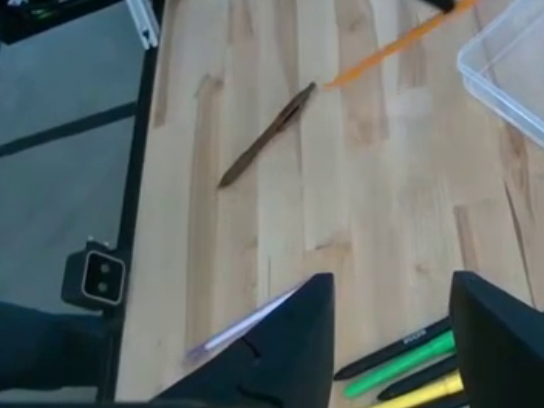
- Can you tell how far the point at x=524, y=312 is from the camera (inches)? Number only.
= 3.1
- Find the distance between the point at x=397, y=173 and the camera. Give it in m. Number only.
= 0.431
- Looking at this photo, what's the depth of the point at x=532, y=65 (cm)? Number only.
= 41.3
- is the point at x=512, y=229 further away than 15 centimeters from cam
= Yes
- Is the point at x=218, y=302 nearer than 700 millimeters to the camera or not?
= Yes
